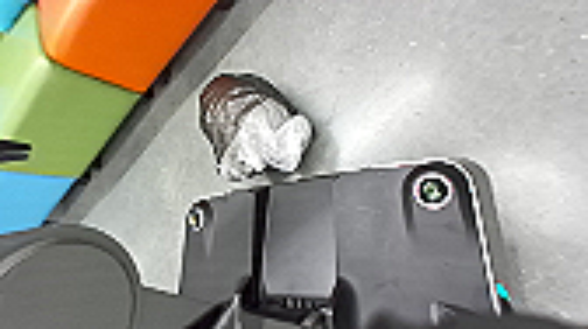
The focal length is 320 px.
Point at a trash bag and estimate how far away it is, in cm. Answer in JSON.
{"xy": [257, 131], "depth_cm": 83.8}
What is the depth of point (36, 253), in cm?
24.0
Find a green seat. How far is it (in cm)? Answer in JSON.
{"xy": [64, 110], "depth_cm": 122.8}
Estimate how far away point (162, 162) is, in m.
1.361
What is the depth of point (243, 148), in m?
0.860
